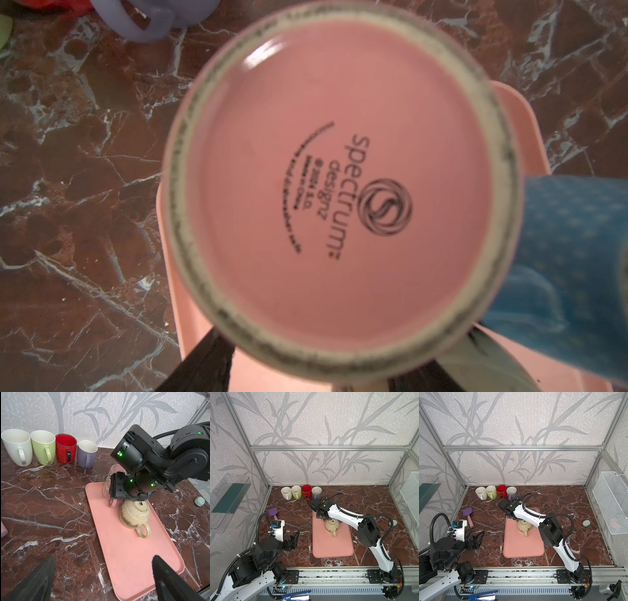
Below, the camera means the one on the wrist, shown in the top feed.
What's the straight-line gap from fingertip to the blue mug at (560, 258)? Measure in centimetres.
Approximately 9.0 centimetres.

